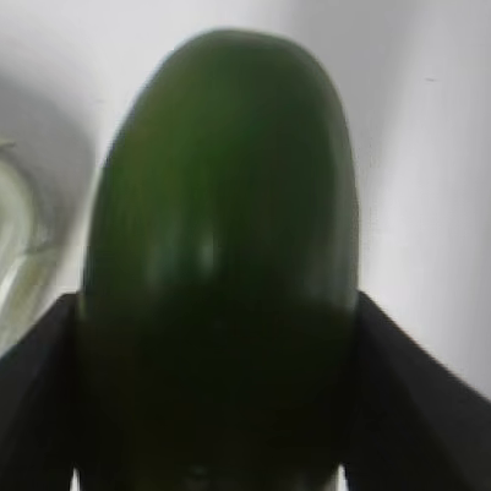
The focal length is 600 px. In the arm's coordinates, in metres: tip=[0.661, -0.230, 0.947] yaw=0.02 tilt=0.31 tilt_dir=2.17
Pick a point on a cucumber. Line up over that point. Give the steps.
Cucumber: pixel (218, 265)
Spot straight below the gripper: (210, 330)
Gap right in the image ≈ 0.006 m
Gap up in the image ≈ 0.023 m
Image right, in the arm's axes = (cos(yaw), sin(yaw)) = (cos(0.02), sin(0.02)) = (1.000, 0.020)
Image up, in the arm's axes = (-sin(yaw), cos(yaw)) = (-0.020, 1.000)
Move = gap right * image right + gap up * image up = 0.006 * (1.000, 0.020) + 0.023 * (-0.020, 1.000) = (0.006, 0.023) m
Target = tip + move = (0.661, -0.230) + (0.006, 0.023) = (0.667, -0.207) m
Distance to move = sqrt(0.006^2 + 0.023^2) = 0.024 m
Lined up to begin with (within 0.02 m)? 0.024 >= 0.02, so no
